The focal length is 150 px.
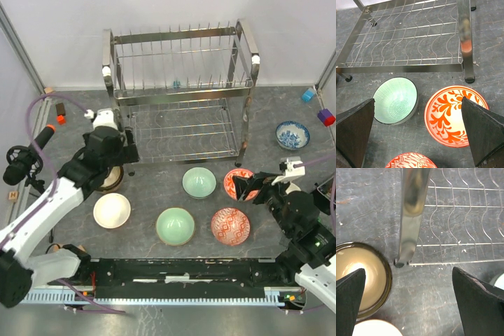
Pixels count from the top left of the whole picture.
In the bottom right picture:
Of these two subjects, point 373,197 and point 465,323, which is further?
point 373,197

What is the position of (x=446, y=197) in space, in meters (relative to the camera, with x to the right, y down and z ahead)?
(0.064, -0.134, 0.374)

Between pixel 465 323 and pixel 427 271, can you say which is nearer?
pixel 465 323

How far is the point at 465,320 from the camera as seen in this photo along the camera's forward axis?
11.6 cm

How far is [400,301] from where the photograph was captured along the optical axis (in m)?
0.317

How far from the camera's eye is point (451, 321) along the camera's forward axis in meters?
0.336

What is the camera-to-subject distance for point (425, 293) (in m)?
0.331

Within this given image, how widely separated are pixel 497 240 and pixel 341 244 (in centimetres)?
35.4

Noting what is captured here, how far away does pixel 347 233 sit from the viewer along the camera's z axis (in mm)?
312

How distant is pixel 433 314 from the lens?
12.96 inches

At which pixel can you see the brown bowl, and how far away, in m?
[346, 262], 0.243 m

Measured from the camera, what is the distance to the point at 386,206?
1.107 feet

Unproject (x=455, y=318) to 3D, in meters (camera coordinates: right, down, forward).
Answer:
(0.079, 0.146, 0.339)

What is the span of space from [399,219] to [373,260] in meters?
0.130

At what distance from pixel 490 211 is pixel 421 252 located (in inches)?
8.25

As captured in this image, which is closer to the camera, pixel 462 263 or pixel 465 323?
pixel 465 323

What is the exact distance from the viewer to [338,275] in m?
0.240

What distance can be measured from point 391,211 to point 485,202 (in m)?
0.240
